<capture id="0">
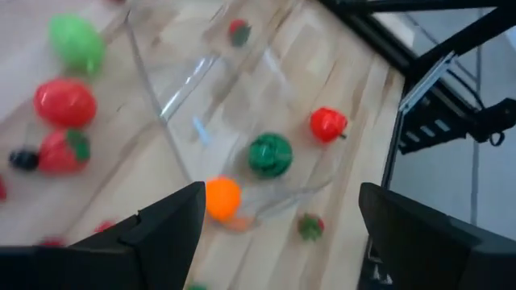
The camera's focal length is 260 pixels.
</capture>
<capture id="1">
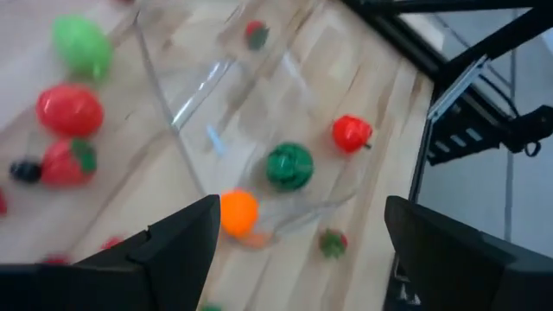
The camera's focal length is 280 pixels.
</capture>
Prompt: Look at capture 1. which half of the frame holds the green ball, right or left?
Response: left

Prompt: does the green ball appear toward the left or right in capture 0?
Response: left

